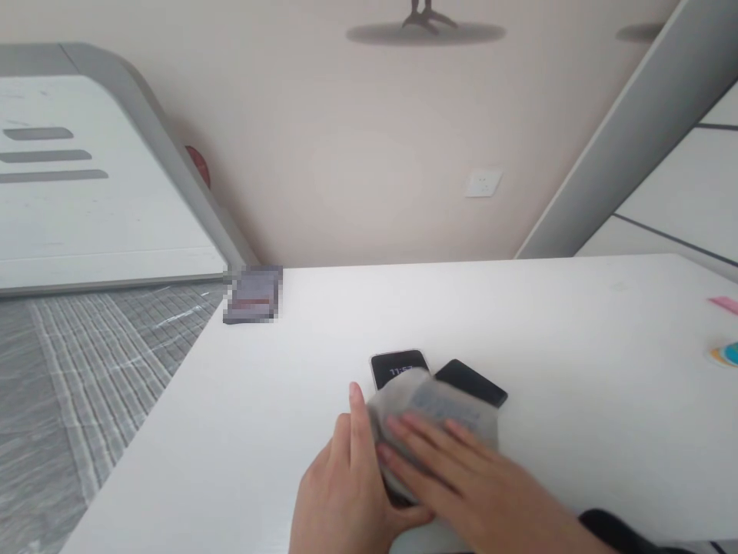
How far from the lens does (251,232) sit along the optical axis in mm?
749

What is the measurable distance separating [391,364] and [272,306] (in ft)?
0.734

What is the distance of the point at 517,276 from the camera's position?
1.407ft

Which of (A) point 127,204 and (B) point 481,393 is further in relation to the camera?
(A) point 127,204

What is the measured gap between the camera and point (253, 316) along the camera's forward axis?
381mm

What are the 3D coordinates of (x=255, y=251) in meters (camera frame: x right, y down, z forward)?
(-0.360, -0.108, 0.778)

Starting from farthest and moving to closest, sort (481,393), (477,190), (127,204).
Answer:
(477,190) → (127,204) → (481,393)

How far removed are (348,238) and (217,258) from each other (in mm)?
383

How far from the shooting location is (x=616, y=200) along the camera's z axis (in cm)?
63.2

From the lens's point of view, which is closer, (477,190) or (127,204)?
(127,204)

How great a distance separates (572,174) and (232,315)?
0.973 m

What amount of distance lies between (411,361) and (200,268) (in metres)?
0.655

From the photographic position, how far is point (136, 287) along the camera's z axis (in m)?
0.733

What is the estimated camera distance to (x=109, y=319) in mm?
634

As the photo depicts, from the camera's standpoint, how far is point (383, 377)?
296 mm

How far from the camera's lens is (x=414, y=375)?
0.911 ft

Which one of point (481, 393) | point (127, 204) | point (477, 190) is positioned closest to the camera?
point (481, 393)

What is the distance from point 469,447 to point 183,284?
2.775 ft

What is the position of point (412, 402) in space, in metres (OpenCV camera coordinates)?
(0.045, 0.175, 0.253)

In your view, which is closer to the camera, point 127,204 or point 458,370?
point 458,370

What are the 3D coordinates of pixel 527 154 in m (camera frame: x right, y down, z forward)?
(0.468, -0.480, 0.725)

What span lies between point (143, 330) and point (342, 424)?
25.44 inches

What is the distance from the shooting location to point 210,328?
0.378 m
